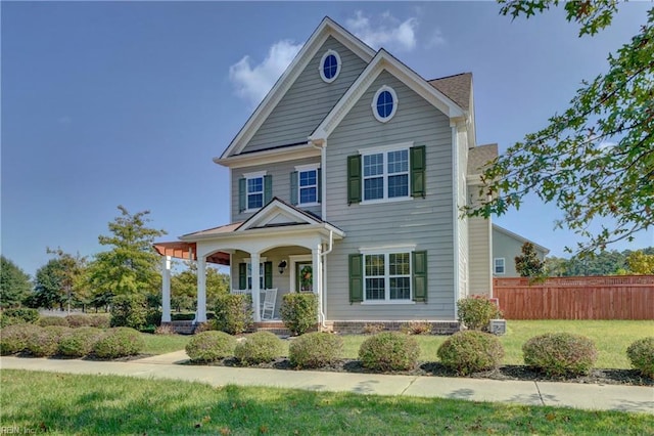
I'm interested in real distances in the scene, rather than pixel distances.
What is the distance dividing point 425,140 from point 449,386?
346 inches

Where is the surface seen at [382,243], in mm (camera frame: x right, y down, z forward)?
(1819, 818, 13547)

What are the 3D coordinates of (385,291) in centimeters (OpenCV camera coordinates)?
(190, 236, 1342)

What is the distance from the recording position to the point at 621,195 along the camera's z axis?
336 centimetres

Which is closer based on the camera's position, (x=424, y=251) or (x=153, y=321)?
(x=424, y=251)

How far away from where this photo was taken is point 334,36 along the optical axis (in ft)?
50.7

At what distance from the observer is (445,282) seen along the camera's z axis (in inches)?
502

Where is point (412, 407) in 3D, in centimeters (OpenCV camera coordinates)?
(100, 223, 487)

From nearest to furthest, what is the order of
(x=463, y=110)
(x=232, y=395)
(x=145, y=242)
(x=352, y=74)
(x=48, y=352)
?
(x=232, y=395)
(x=48, y=352)
(x=463, y=110)
(x=352, y=74)
(x=145, y=242)

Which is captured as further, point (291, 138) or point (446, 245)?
point (291, 138)

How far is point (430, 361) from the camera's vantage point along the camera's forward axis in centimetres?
757

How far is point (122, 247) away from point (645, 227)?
22.8 m

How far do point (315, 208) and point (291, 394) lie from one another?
9.81 meters

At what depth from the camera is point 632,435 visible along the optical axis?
395 cm

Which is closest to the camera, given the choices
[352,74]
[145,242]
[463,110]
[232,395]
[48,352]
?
[232,395]

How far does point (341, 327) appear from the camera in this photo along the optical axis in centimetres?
1343

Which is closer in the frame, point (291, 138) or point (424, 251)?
point (424, 251)

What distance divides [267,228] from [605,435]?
10.5 m

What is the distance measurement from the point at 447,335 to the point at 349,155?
21.4 ft

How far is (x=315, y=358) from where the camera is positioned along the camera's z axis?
7.39m

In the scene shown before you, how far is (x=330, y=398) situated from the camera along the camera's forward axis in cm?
537

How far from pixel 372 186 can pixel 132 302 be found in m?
9.35

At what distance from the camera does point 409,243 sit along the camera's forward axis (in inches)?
521
